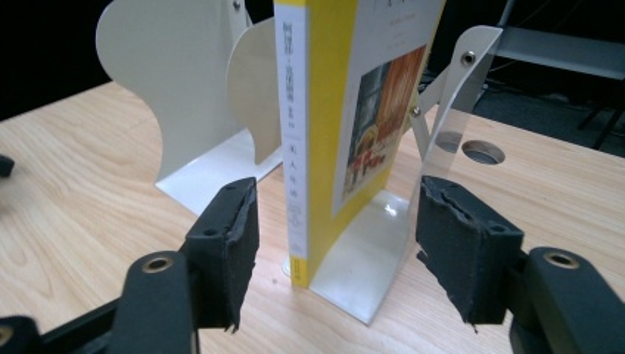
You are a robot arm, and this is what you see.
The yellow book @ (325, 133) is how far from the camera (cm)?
Roughly 17.4 centimeters.

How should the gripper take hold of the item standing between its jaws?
Grip both sides gently and lift straight up

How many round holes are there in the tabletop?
Just one

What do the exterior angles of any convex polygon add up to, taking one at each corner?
They always add up to 360 degrees.

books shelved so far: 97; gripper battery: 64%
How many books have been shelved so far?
97 books

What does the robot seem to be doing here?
It seems to be reaching to grasp a book held in a white metal bookend, or to have just placed it there.

